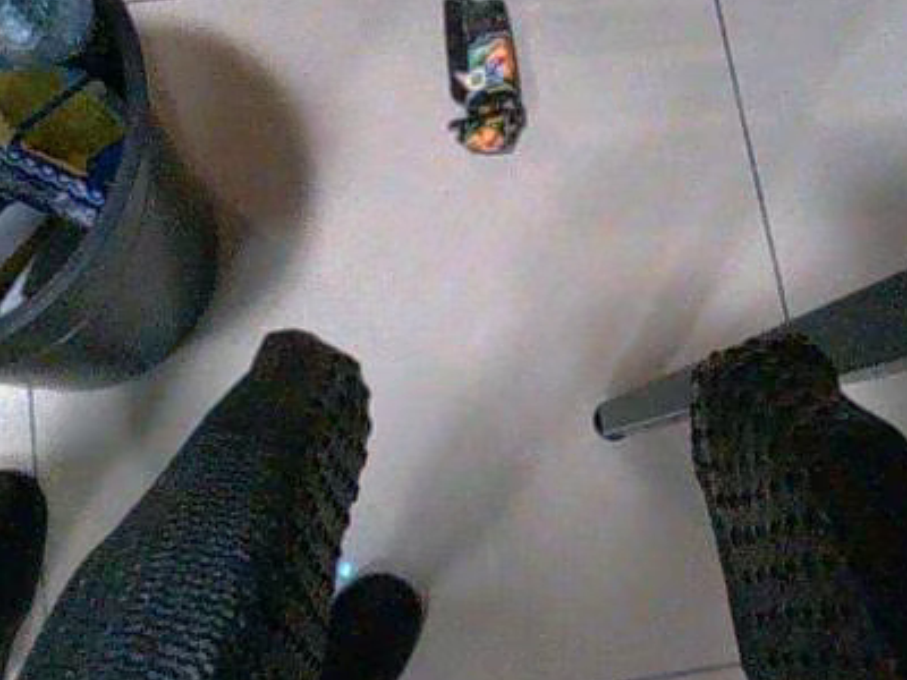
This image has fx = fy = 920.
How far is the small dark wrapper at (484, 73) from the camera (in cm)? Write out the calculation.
Actual span ~ 5.2 cm
Endpoints: (450, 76), (520, 70)
Span in the image = sqrt((520 - 450)**2 + (76 - 70)**2) = 70 px
Distance from the camera = focal length * actual span / span in the image = 920 * 5.2 / 70 = 68.3 cm
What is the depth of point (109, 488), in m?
0.639
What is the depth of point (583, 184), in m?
0.687
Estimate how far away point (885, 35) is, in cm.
71.5
